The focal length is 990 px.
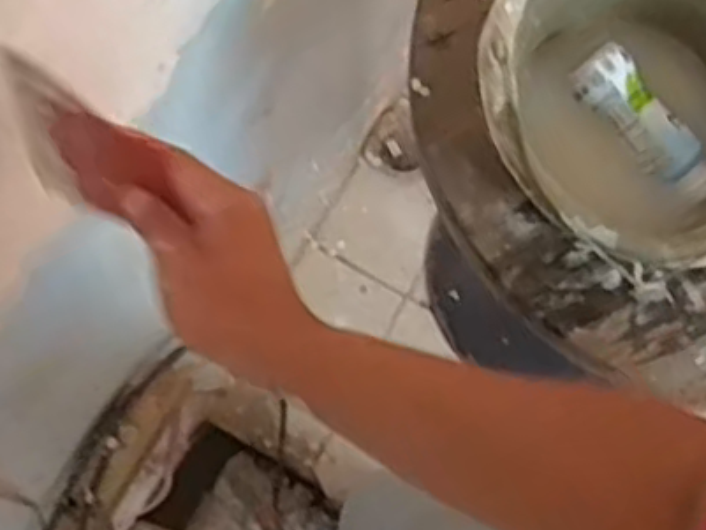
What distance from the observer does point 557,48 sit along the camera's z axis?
0.809 m

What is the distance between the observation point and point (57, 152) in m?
0.558

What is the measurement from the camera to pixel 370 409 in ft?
1.627

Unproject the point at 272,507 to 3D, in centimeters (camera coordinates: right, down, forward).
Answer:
(-11.2, 33.8, 139.8)

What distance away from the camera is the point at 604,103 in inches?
30.00

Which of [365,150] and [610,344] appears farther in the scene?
[365,150]

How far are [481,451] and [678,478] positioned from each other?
0.303 ft

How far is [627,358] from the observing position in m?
0.799

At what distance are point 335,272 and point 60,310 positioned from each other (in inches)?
26.99

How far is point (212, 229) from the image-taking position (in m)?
0.503

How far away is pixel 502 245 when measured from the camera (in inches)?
32.11

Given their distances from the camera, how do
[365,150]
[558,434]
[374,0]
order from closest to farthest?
[558,434] → [374,0] → [365,150]

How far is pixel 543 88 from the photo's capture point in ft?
2.549

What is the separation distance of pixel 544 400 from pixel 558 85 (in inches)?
15.09

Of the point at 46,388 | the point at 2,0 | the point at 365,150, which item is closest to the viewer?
the point at 2,0

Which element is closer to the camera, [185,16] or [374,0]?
[185,16]

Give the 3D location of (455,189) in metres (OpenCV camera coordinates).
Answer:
(0.085, -0.063, 0.827)

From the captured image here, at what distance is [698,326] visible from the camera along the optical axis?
2.644ft

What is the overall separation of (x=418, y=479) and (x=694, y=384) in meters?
0.378

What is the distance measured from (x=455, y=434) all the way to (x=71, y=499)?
0.677 m

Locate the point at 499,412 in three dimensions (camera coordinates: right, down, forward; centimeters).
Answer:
(7.1, 7.1, 48.0)

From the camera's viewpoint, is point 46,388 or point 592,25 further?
point 46,388

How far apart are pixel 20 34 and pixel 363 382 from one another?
265 mm
